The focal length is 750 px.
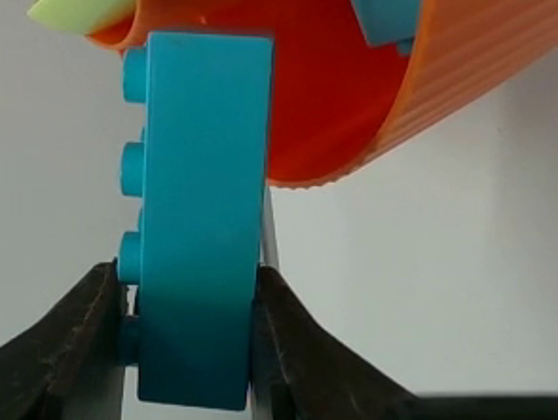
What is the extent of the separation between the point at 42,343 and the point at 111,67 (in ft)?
0.947

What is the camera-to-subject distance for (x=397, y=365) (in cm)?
37.3

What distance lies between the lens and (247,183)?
12.4cm

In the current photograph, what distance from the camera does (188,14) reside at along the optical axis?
0.148m

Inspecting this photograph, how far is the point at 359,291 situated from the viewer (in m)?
0.369

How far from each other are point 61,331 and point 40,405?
0.026 m

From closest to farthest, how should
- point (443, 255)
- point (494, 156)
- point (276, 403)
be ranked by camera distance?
point (276, 403) → point (494, 156) → point (443, 255)

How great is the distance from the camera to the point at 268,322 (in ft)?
0.357

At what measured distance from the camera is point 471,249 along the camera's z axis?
0.933ft

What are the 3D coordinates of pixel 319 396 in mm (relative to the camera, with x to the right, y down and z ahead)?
(4, 20, 81)

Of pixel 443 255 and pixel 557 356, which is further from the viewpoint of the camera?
pixel 443 255

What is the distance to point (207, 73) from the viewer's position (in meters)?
0.119

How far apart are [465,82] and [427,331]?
21.1 centimetres

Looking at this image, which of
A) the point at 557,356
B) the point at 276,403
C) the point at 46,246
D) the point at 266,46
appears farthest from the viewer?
the point at 46,246

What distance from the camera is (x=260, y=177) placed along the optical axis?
124 millimetres

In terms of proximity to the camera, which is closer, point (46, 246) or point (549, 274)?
point (549, 274)

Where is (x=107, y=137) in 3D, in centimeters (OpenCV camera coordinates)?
(-9.0, -3.8, 38.3)

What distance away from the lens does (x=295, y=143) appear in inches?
7.33

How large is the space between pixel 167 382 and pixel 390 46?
0.109m

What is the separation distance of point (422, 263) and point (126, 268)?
8.11 inches

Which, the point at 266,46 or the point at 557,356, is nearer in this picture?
the point at 266,46

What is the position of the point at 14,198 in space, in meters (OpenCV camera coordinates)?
(-0.133, -0.006, 0.363)

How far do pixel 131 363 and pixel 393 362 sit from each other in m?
0.262
